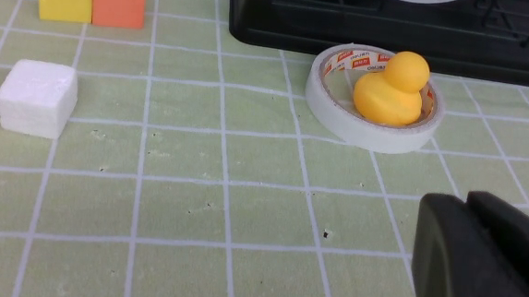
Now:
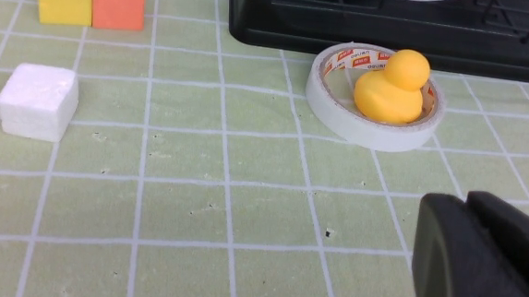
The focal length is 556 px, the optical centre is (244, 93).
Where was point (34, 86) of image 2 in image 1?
[33, 82]
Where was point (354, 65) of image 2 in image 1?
[354, 66]
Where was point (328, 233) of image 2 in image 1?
[326, 234]
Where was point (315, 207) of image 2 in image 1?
[313, 207]
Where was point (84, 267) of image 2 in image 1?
[81, 265]
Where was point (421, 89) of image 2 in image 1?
[420, 91]
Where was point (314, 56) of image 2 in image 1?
[314, 57]
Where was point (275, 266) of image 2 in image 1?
[273, 266]
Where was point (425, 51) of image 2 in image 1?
[425, 53]
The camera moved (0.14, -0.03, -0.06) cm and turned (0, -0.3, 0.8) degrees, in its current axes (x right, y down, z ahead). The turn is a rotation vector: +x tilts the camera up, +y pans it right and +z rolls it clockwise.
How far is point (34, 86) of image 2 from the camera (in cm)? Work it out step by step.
In image 1: (33, 82)
Lens distortion: small
Without the rotation = (33, 82) rotated by (0, 0.3, -0.8) degrees = (36, 85)
Disparity in x = 36 - 34 = 2 px, too small to triangulate
Depth by eye ~ 32.9 cm
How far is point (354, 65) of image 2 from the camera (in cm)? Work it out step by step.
In image 1: (354, 66)
Lens distortion: small
Without the rotation = (354, 66) rotated by (0, 0.3, -0.8) degrees = (357, 64)
Disparity in x = 357 - 354 = 3 px, too small to triangulate
Depth by eye ~ 44.7 cm
